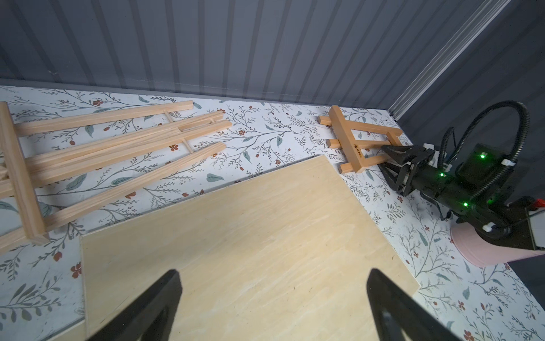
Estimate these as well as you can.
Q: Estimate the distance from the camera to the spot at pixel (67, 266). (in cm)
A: 23.8
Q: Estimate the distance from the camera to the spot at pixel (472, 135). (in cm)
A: 53.8
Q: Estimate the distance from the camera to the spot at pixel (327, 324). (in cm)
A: 27.6
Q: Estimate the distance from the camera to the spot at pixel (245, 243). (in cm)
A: 30.7
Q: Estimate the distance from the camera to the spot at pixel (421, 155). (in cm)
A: 41.4
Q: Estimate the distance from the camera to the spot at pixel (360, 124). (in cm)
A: 56.4
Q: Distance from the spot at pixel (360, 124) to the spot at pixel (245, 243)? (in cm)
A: 46.3
